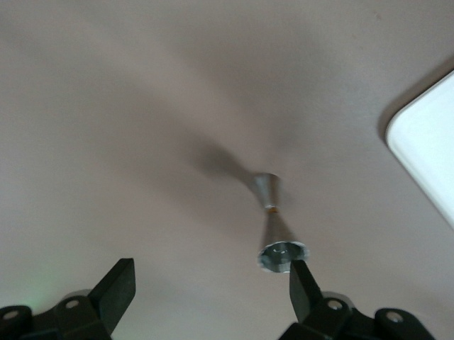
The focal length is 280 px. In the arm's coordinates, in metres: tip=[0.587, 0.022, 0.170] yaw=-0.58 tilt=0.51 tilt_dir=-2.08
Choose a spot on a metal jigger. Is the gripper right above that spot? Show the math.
Metal jigger: at (281, 248)
Spot straight below the gripper: (212, 138)
Offset right in the picture ≈ 0.066 m
Offset up in the picture ≈ -0.079 m
Picture right, in the arm's axes = (cos(yaw), sin(yaw)) = (cos(-0.58), sin(-0.58)) = (0.836, -0.548)
Picture up, in the arm's axes = (-sin(yaw), cos(yaw)) = (0.548, 0.836)
Move = offset right · picture right + offset up · picture up = 0.066 · (0.836, -0.548) + (-0.079) · (0.548, 0.836) = (0.012, -0.102) m
Target = tip + move = (0.587, 0.022) + (0.012, -0.102) = (0.599, -0.080) m
Length of the move = √(0.012² + (-0.102)²) = 0.103 m
Lined up (within 0.02 m)? 0.103 ≥ 0.02, so no
